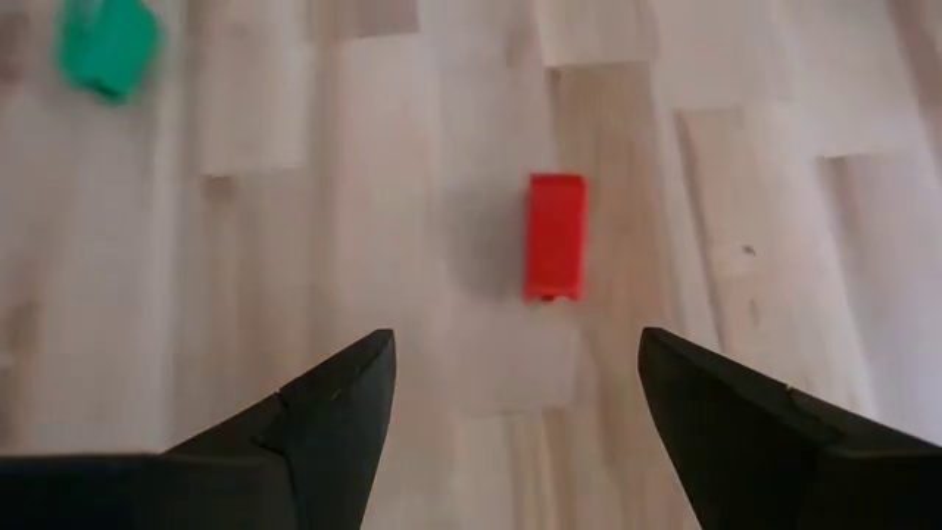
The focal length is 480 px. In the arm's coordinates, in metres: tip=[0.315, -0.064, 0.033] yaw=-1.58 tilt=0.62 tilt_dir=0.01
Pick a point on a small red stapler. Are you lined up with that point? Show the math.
Small red stapler: at (554, 237)
Going straight down, the gripper lands at: (513, 359)
Error right in the image ≈ 0.011 m
Error up in the image ≈ 0.035 m
Image right, in the arm's axes = (cos(yaw), sin(yaw)) = (cos(-1.58), sin(-1.58)) = (-0.009, -1.000)
Image up, in the arm's axes = (-sin(yaw), cos(yaw)) = (1.000, -0.009)
Move = error right * image right + error up * image up = 0.011 * (-0.009, -1.000) + 0.035 * (1.000, -0.009) = (0.035, -0.011) m
New position = tip + move = (0.315, -0.064) + (0.035, -0.011) = (0.350, -0.075) m
Distance to move = sqrt(0.035^2 + (-0.011)^2) = 0.037 m
Lined up (within 0.02 m)? 0.037 >= 0.02, so no
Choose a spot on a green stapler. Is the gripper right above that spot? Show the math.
Green stapler: at (106, 44)
Going straight down, the gripper lands at: (513, 359)
Error right in the image ≈ -0.138 m
Error up in the image ≈ 0.103 m
Image right, in the arm's axes = (cos(yaw), sin(yaw)) = (cos(-1.58), sin(-1.58)) = (-0.009, -1.000)
Image up, in the arm's axes = (-sin(yaw), cos(yaw)) = (1.000, -0.009)
Move = error right * image right + error up * image up = -0.138 * (-0.009, -1.000) + 0.103 * (1.000, -0.009) = (0.104, 0.137) m
New position = tip + move = (0.315, -0.064) + (0.104, 0.137) = (0.419, 0.073) m
Distance to move = sqrt(0.104^2 + 0.137^2) = 0.172 m
Lined up (within 0.02 m)? 0.172 >= 0.02, so no
